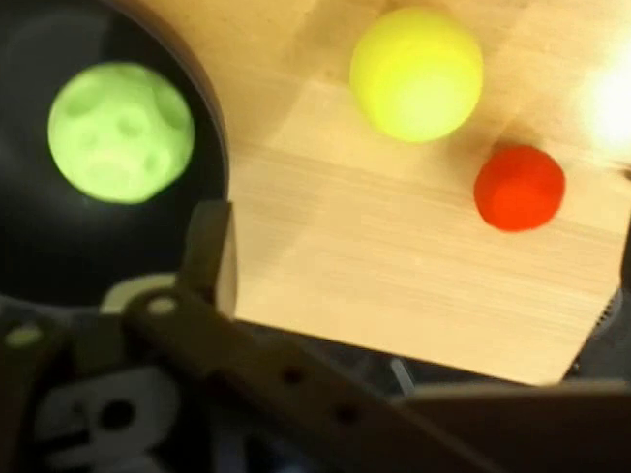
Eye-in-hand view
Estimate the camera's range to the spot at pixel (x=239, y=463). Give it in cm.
9.4cm

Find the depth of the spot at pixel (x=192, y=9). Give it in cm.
33.9cm

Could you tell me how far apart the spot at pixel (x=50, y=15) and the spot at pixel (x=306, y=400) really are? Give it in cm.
31.0cm

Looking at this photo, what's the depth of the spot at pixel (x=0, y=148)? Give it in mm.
375mm

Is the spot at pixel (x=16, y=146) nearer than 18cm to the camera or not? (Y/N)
N

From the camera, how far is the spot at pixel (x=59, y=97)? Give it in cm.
32.9cm

